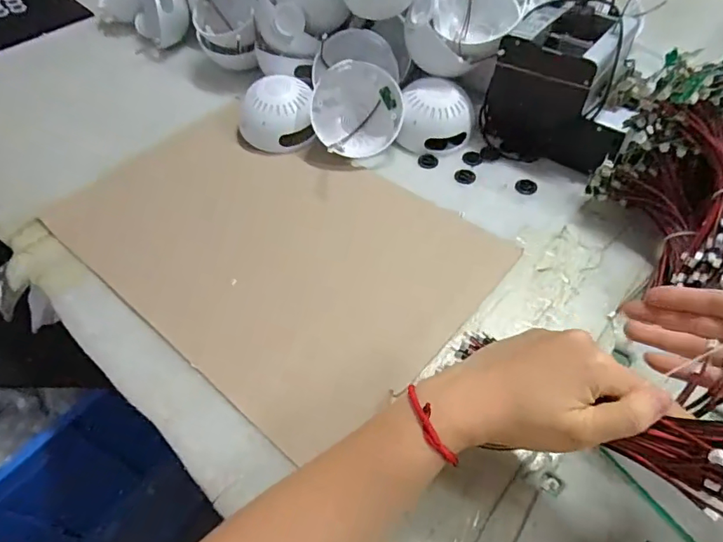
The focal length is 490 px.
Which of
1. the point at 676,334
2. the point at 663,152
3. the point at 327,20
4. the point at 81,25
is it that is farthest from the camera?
the point at 81,25

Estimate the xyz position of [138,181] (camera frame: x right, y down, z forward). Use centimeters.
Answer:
(-28.0, -11.4, 61.9)

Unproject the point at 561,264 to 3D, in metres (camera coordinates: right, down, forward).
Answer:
(0.213, -0.007, 0.522)

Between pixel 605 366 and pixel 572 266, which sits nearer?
pixel 605 366

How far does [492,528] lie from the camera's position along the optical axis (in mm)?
379

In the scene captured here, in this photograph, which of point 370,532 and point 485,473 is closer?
point 370,532

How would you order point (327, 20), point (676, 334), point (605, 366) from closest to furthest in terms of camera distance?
point (605, 366) → point (676, 334) → point (327, 20)

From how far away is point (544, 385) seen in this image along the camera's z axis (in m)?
0.30

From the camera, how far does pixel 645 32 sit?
74.2cm

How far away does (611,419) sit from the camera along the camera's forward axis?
282 millimetres

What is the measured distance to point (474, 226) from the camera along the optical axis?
0.56m

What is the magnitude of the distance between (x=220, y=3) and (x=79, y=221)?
0.38 meters

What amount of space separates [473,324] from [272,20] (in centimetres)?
45.4

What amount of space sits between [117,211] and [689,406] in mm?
596

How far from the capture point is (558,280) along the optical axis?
51.0 cm

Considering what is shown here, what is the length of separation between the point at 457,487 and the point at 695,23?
87.6cm

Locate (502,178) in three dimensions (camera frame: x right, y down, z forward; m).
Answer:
(0.173, -0.114, 0.601)

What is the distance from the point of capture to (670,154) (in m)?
0.50

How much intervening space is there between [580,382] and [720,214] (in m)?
0.27

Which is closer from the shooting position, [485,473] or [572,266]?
[485,473]

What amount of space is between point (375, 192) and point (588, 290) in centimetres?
26.3

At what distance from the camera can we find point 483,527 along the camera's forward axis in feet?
1.25

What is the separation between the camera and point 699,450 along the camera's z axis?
26.7cm
